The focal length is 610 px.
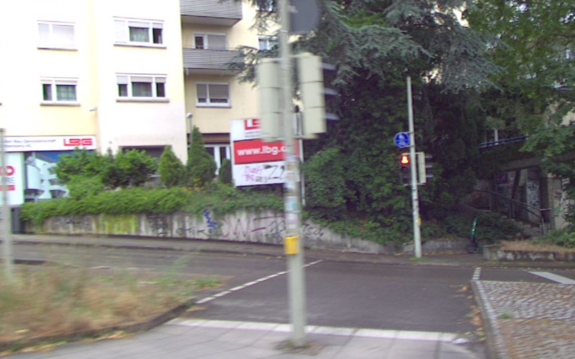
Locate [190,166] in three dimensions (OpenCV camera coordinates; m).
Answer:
(-3.50, -0.43, 21.72)

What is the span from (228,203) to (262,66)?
44.3 ft

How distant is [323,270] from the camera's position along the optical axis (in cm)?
1347

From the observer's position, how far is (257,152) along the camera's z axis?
2059 centimetres

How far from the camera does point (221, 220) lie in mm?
20174

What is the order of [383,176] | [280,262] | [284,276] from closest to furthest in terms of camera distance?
[284,276] → [280,262] → [383,176]

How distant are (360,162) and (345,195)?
112 cm

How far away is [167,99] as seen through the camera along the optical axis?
31517mm

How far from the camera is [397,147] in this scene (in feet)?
65.2

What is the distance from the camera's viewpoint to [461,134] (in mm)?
22445

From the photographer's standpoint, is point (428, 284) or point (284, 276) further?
point (284, 276)

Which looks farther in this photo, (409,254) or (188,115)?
(188,115)

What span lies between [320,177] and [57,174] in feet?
39.6

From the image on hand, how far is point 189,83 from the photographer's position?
110ft

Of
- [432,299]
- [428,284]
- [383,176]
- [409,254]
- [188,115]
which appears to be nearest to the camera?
[432,299]

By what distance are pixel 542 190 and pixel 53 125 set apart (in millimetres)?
24399

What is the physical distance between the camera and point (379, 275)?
1296cm

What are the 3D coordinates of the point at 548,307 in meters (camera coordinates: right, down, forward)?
(3.44, 1.63, 8.24)

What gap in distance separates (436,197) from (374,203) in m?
3.54

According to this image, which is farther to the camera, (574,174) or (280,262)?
(574,174)

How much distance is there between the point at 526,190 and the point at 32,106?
24.6 metres

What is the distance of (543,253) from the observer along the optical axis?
1710cm

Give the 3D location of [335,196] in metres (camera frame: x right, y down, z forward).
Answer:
(1.48, 0.51, 19.19)
